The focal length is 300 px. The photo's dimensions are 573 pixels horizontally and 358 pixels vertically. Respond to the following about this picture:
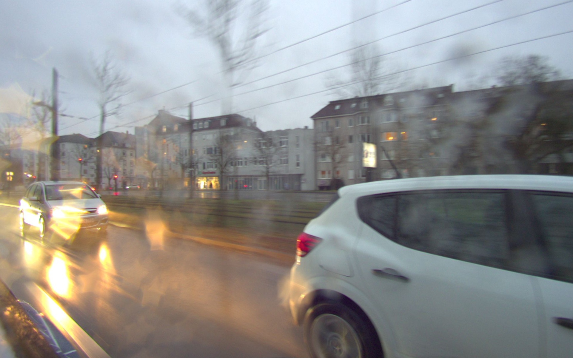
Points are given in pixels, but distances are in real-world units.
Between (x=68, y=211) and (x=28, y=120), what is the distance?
1723 centimetres

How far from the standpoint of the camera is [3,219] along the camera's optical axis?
13.5 m

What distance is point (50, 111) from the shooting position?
847 inches

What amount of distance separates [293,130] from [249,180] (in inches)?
518

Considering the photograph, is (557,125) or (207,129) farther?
(207,129)

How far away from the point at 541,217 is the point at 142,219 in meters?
11.5

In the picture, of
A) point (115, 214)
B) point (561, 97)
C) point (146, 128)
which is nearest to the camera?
point (115, 214)

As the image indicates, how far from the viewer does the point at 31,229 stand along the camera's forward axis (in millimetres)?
9028

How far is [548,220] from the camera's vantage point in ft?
4.86

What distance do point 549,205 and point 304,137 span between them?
5253cm

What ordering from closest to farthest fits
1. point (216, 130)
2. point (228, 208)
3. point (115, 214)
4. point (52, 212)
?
point (52, 212)
point (115, 214)
point (228, 208)
point (216, 130)

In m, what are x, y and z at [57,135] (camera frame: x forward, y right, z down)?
(18.49, -13.96, -2.59)

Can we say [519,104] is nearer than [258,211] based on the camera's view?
No

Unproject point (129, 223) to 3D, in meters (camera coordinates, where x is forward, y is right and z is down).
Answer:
(9.90, -5.06, 1.47)

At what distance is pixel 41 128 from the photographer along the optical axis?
2073 centimetres

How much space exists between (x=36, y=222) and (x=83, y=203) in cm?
125

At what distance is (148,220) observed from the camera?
10.4 metres

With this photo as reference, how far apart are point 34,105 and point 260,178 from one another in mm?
41050

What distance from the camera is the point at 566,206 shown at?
144 cm

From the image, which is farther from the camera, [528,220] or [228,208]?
[228,208]

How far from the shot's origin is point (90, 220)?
9.69 metres

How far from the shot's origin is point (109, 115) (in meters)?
14.4

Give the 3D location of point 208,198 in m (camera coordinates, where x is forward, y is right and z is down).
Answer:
(25.39, -6.29, 1.71)
